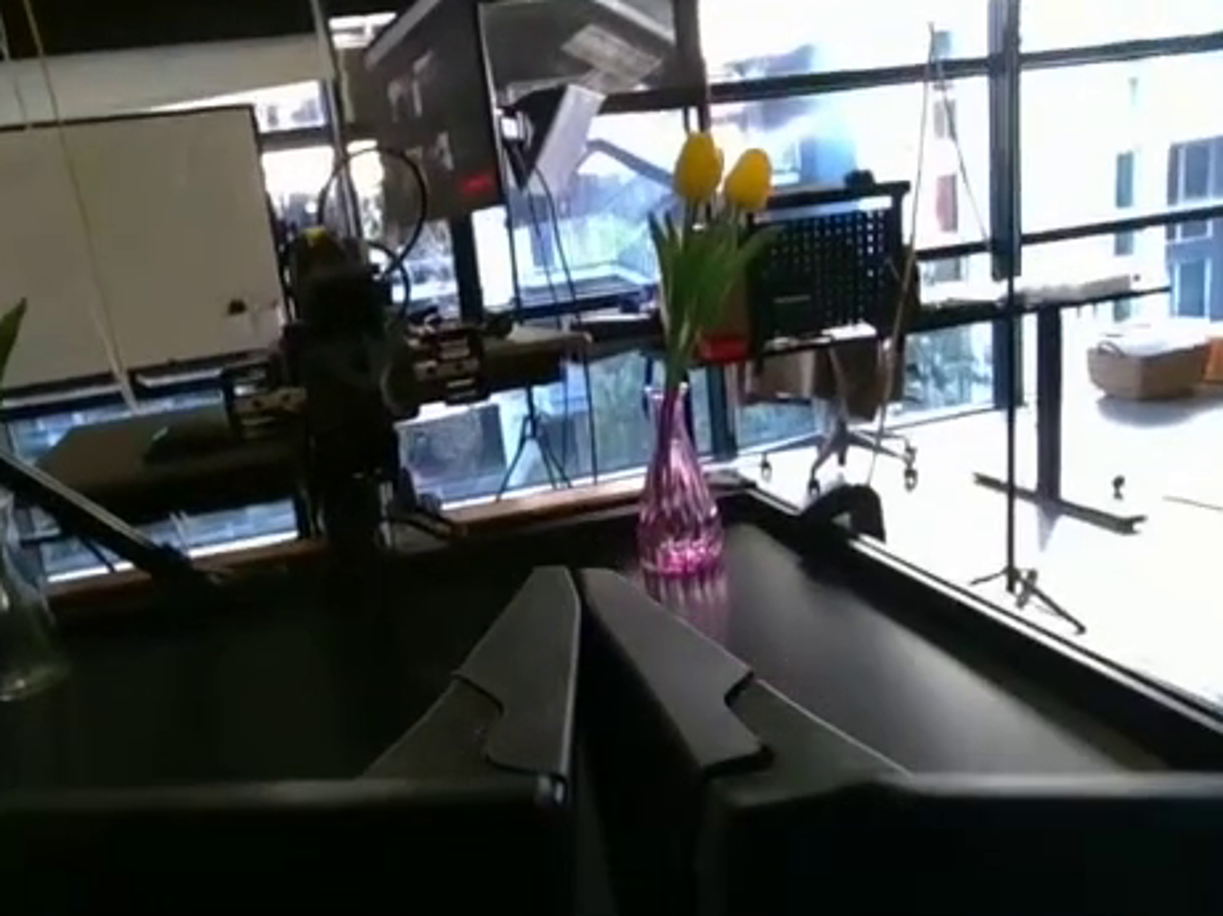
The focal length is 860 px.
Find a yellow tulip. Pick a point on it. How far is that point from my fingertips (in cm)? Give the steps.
Where the fingertips would meet: at (593, 605), depth ≈ 10.9 cm
Yellow tulip: at (699, 165), depth ≈ 63.3 cm
Forward = object depth − fingertip depth = 63.3 − 10.9 = 52.4 cm
Right of the fingertips ≈ 12.9 cm
Down from the fingertips ≈ -23.4 cm
Distance = √(forward² + right² + down²) = √(52.4² + 12.9² + (-23.4)²) = 58.8 cm
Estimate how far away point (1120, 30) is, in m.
3.97
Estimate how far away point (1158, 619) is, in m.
2.19
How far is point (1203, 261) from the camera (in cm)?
422.5
